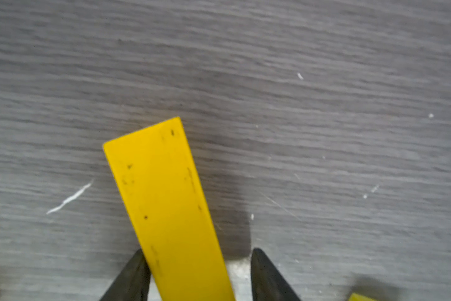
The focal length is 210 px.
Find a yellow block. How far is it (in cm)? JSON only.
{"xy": [149, 157], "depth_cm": 7.2}
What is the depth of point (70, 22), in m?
0.078
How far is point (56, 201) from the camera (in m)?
0.086
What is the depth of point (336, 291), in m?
0.103
